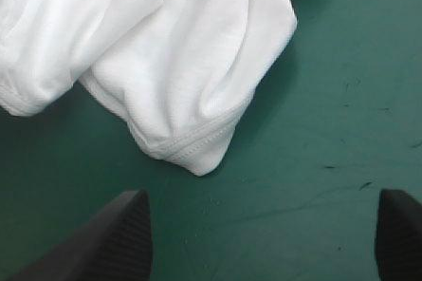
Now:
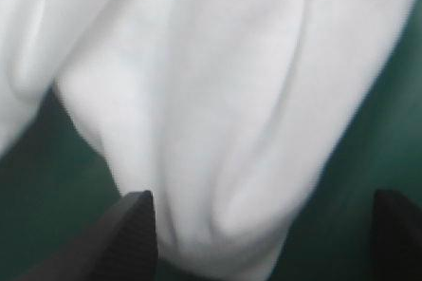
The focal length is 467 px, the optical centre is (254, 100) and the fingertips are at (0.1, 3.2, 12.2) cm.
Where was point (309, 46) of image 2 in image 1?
[248, 42]
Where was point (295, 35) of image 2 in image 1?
[241, 37]
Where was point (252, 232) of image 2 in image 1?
[219, 117]
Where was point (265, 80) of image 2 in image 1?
[227, 52]
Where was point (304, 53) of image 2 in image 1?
[245, 45]
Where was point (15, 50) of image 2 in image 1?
[76, 43]
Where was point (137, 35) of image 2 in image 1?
[149, 43]
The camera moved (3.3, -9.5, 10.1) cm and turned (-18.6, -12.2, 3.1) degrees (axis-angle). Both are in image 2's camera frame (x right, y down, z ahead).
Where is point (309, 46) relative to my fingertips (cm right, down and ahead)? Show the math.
Same point in image 1: (248, 42)
Lens distortion: small
Without the rotation = (248, 42) rotated by (18.6, 12.2, -3.1) degrees = (346, -131)
Shift in y = -131 - 46 = -177 px
Pixels from centre = -131 - 100 = -231 px
Depth = (focal length × move down - pixels from centre × move ahead) / shift = (467 × (-9.5) - (-231) × 10.1) / (-177) = (-4436.5 - (-2333.1)) / (-177) = -2103.4 / (-177) = 11.9 cm
Right of the camera = (x - centre x) × depth / focal length = (309 - 254) × 11.9 / 467 = 1.4 cm
Down from the camera = (y - centre y) × depth / focal length = (46 - 100) × 11.9 / 467 = -1.4 cm
Offset = (right, down, depth) - fingertips = (1.4, -1.4, 11.9) - (0.1, 3.2, 12.2) = (1.3, -4.6, -0.3) cm
Between the fingers? no
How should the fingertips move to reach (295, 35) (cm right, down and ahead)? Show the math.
Same point in image 1: (241, 37)
Lens distortion: small
Without the rotation = (241, 37) rotated by (18.6, 12.2, -3.1) degrees = (338, -136)
Shift in y = -136 - 35 = -171 px
Pixels from centre = -136 - 100 = -236 px
Depth = (focal length × move down - pixels from centre × move ahead) / shift = (467 × (-9.5) - (-236) × 10.1) / (-171) = (-4436.5 - (-2383.6)) / (-171) = -2052.9 / (-171) = 12.0 cm
Right of the camera = (x - centre x) × depth / focal length = (295 - 254) × 12.0 / 467 = 1.1 cm
Down from the camera = (y - centre y) × depth / focal length = (35 - 100) × 12.0 / 467 = -1.7 cm
Offset = (right, down, depth) - fingertips = (1.1, -1.7, 12.0) - (0.1, 3.2, 12.2) = (1.0, -4.9, -0.2) cm
Between the fingers? no
